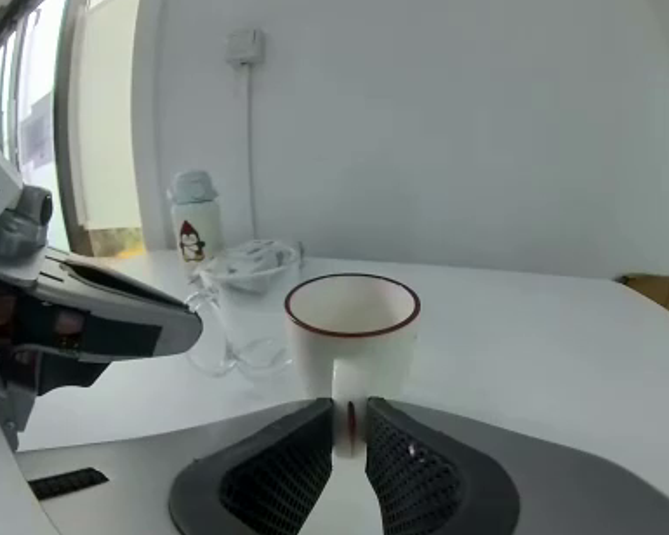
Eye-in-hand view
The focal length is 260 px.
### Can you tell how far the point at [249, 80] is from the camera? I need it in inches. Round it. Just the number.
21

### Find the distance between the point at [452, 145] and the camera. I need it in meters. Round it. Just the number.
0.52

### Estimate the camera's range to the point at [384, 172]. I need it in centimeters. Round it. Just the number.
56

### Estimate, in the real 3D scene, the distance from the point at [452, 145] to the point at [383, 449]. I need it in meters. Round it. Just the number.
0.60

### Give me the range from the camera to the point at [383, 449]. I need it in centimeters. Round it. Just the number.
9

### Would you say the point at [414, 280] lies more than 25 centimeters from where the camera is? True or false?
True

